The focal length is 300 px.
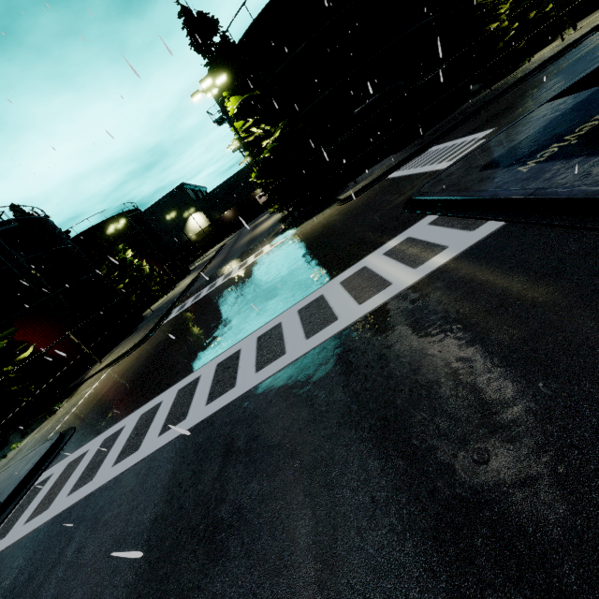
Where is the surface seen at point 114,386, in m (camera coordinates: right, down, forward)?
(-8.65, 4.05, 14.02)

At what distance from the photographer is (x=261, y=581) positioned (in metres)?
3.02

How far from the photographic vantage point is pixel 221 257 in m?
38.3

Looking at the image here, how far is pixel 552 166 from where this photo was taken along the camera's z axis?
6.03 m

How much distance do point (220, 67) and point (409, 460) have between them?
23.4 metres

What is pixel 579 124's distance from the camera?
6895mm

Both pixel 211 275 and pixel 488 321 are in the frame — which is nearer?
pixel 488 321

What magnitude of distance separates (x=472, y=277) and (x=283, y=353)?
4055 millimetres

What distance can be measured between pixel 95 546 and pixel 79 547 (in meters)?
0.56

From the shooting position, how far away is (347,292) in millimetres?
7465

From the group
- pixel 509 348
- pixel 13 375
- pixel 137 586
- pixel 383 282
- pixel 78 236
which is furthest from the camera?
pixel 78 236

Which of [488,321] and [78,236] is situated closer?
[488,321]

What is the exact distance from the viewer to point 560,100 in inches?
363

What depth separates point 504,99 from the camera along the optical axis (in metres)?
15.6

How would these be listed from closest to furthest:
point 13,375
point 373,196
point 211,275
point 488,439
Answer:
point 488,439, point 373,196, point 13,375, point 211,275

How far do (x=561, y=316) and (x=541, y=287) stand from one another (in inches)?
26.0

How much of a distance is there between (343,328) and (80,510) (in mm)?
6771

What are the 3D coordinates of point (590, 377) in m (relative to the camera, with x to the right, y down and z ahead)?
(2.72, 0.73, 2.80)

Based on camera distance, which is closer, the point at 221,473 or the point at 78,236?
the point at 221,473

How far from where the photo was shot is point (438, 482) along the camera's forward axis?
282cm

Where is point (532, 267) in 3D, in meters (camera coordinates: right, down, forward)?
(3.44, -0.48, 4.43)

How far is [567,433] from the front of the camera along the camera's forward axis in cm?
255

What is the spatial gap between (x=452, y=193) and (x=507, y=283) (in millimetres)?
4505
